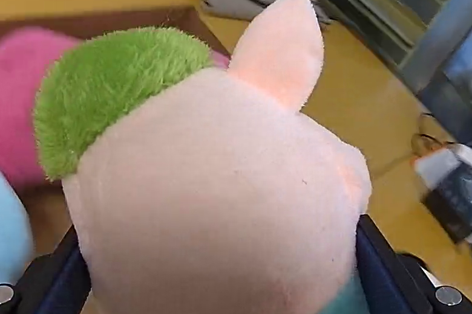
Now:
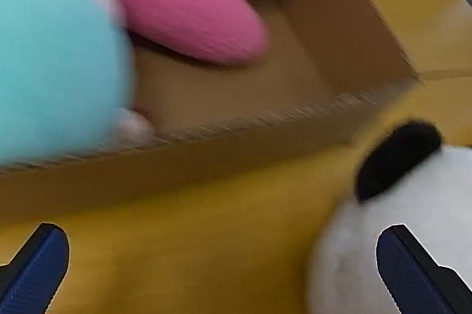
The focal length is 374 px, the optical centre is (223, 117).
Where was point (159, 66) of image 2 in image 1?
hidden
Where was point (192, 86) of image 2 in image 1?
hidden
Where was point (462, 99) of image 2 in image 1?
[396, 189]
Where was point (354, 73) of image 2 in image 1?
hidden
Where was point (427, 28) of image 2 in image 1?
[362, 129]
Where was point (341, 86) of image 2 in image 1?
hidden
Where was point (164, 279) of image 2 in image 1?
out of view
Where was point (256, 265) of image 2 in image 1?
out of view
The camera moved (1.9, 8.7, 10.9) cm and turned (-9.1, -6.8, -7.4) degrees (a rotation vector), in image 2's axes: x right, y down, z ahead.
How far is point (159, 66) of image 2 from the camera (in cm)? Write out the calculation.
Same point in image 1: hidden, so can't triangulate
Depth by eye ~ 24.2 cm
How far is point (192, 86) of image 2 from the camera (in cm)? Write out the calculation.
Same point in image 1: hidden, so can't triangulate
Depth by eye ~ 24.4 cm
